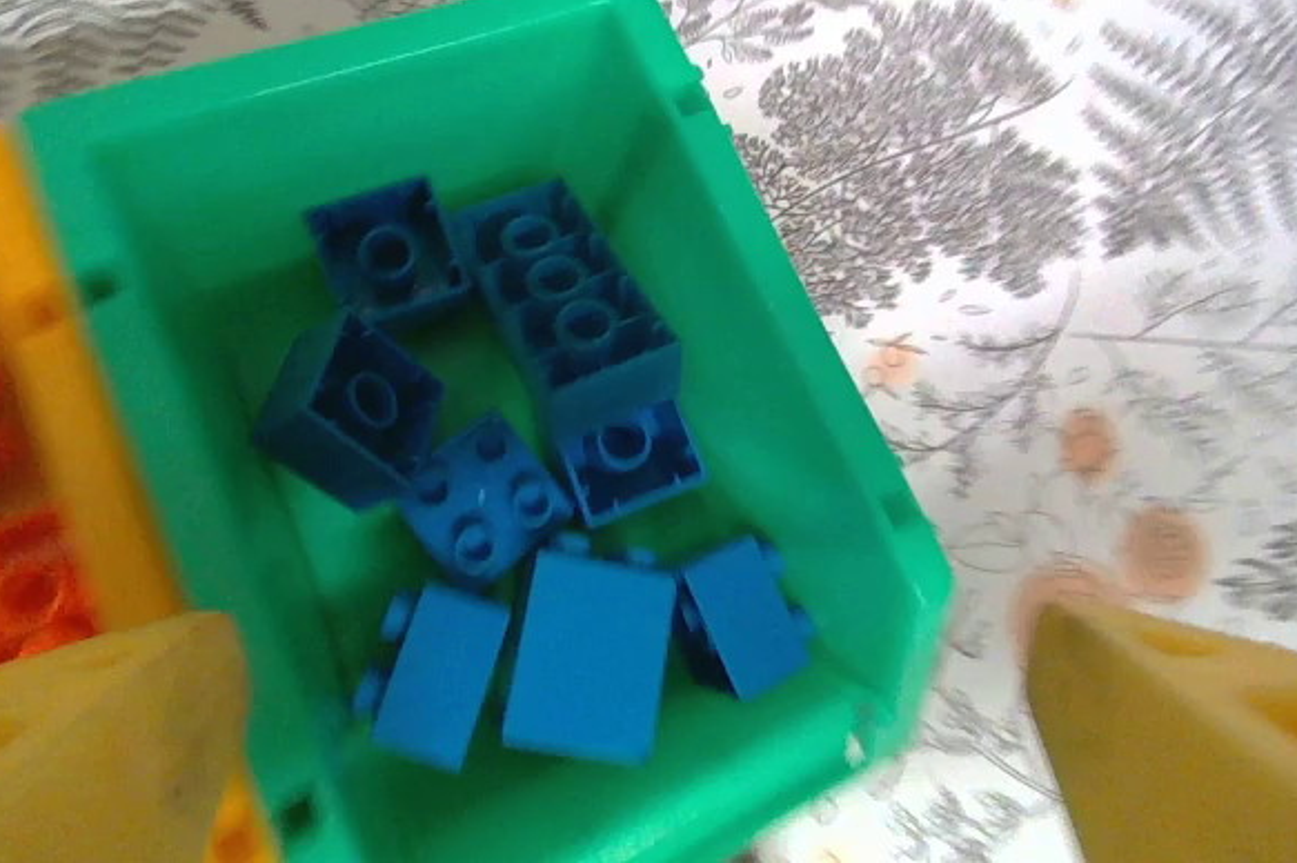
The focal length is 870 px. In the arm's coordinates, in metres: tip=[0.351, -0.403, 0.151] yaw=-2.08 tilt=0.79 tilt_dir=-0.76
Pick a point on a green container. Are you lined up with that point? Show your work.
Green container: at (181, 179)
Going straight down, the gripper lands at: (525, 628)
Error right in the picture: about -0.072 m
Error up in the picture: about 0.084 m
Picture right, in the arm's axes = (cos(yaw), sin(yaw)) = (cos(-2.08), sin(-2.08)) = (-0.487, -0.873)
Picture up, in the arm's axes = (-sin(yaw), cos(yaw)) = (0.873, -0.487)
Move = error right * picture right + error up * picture up = -0.072 * (-0.487, -0.873) + 0.084 * (0.873, -0.487) = (0.108, 0.022) m
New position = tip + move = (0.351, -0.403) + (0.108, 0.022) = (0.459, -0.381) m
Length of the move = sqrt(0.108^2 + 0.022^2) = 0.110 m
Lined up (within 0.02 m)? 0.110 >= 0.02, so no
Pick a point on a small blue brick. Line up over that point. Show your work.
Small blue brick: at (588, 675)
Going straight down, the gripper lands at: (525, 628)
Error right in the picture: about 0.013 m
Error up in the picture: about -0.010 m
Picture right, in the arm's axes = (cos(yaw), sin(yaw)) = (cos(-2.08), sin(-2.08)) = (-0.487, -0.873)
Picture up, in the arm's axes = (-sin(yaw), cos(yaw)) = (0.873, -0.487)
Move = error right * picture right + error up * picture up = 0.013 * (-0.487, -0.873) + (-0.010) * (0.873, -0.487) = (-0.015, -0.006) m
New position = tip + move = (0.351, -0.403) + (-0.015, -0.006) = (0.336, -0.409) m
Length of the move = sqrt((-0.015)^2 + (-0.006)^2) = 0.016 m
Lined up before moving (within 0.02 m)? 0.016 < 0.02, so yes
